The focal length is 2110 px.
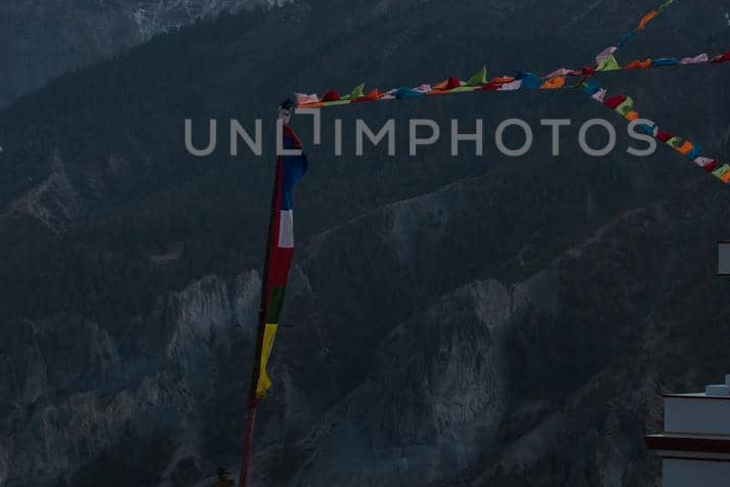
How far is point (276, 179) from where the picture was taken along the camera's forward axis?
79.2ft

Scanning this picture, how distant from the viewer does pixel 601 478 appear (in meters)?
75.4

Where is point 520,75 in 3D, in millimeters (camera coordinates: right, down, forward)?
(2183, -2361, 29450)

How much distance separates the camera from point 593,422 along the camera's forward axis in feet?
263

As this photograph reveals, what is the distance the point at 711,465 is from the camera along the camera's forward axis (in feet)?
87.1

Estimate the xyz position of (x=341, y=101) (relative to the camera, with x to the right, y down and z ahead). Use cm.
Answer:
(-31, -185, 2752)

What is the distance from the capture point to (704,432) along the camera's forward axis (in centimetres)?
2663

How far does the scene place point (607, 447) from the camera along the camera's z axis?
77.1 metres

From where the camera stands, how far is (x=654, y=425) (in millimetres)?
76217

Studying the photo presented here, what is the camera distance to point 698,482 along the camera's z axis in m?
26.7

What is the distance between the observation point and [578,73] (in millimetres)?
29553
